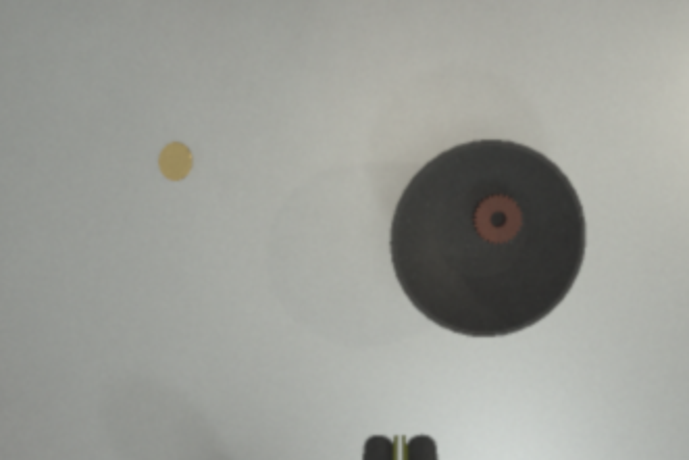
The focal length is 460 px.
Own-frame vertical TCP shift toward the coin: up
Own-frame vertical TCP shift toward the gear: up
Own-frame vertical TCP shift toward the bowl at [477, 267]: up
Own-frame vertical TCP shift toward the spot at [90, 456]: down
Own-frame vertical TCP shift toward the spot at [356, 71]: up
